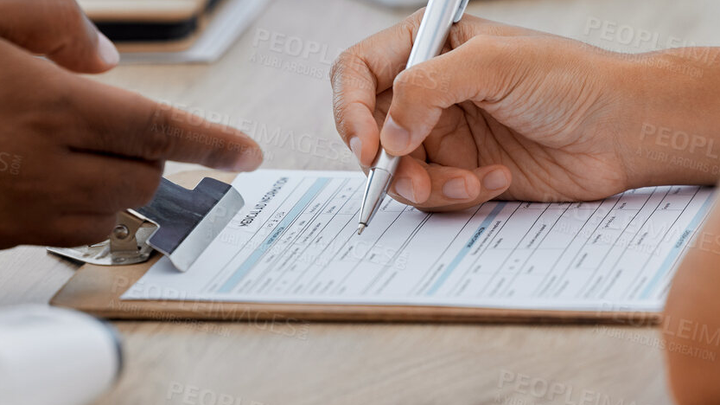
how far away is the clipboard from the camera in this shot
Reply in plain English. Answer: About 79.4 cm.
